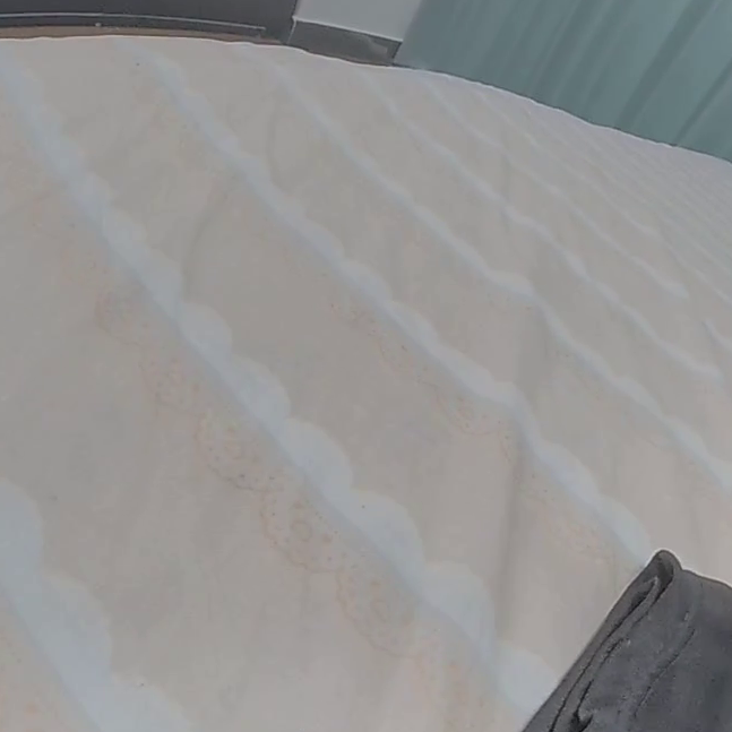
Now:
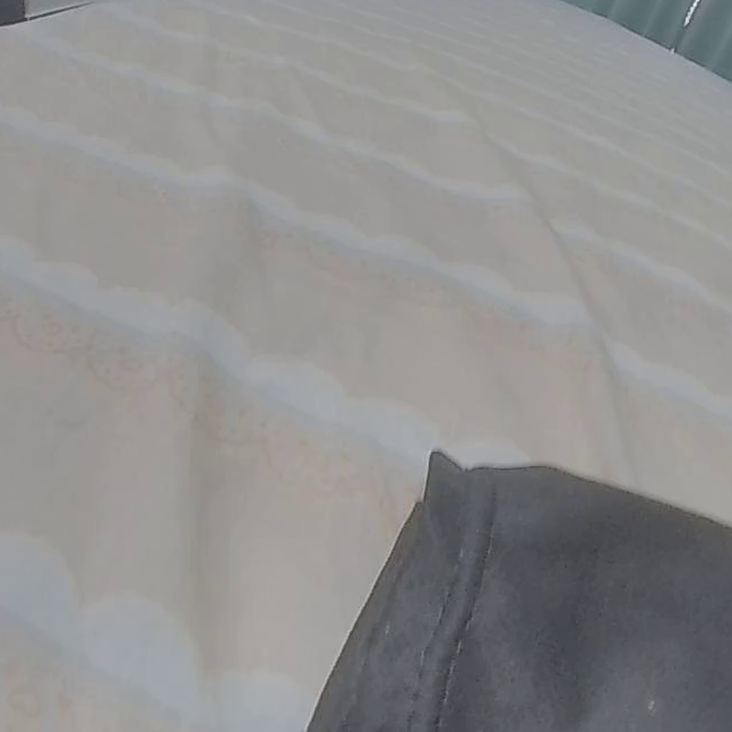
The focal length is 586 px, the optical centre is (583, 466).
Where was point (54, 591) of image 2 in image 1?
[406, 546]
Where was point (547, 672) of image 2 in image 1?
[702, 710]
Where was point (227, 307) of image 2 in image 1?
[528, 396]
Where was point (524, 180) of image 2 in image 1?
[720, 362]
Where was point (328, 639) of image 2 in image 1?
[570, 644]
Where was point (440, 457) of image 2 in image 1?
[667, 555]
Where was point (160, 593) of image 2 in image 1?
[475, 575]
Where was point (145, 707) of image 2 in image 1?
[455, 643]
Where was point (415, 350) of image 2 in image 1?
[642, 475]
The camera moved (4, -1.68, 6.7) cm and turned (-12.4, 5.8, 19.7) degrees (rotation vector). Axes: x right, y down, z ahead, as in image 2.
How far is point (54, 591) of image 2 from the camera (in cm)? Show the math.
In image 1: (406, 546)
Lens distortion: too large to triangulate
Depth by eye ≈ 8.5 cm
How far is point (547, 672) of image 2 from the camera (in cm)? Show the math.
In image 1: (702, 710)
Lens distortion: too large to triangulate
Depth by eye ≈ 10.6 cm
